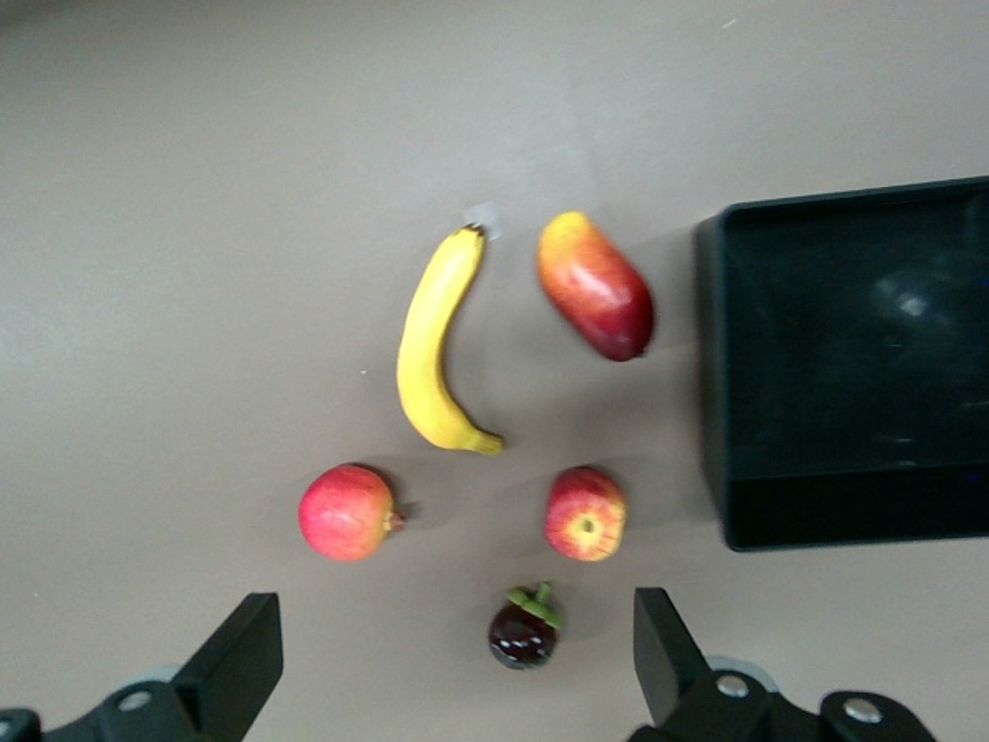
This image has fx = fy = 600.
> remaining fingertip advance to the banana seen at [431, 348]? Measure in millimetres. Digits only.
311
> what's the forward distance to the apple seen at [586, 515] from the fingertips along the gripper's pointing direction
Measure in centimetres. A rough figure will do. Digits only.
30
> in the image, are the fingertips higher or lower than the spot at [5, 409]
Lower.
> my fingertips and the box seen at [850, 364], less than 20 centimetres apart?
No.
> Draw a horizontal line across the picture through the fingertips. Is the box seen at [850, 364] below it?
No.
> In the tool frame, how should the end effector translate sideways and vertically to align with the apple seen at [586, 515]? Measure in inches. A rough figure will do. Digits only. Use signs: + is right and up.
(3, -3)
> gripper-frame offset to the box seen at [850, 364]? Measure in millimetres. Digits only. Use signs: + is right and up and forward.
(296, 45, 326)
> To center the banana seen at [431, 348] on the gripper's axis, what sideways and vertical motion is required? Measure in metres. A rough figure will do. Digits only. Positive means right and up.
(-0.04, 0.06)
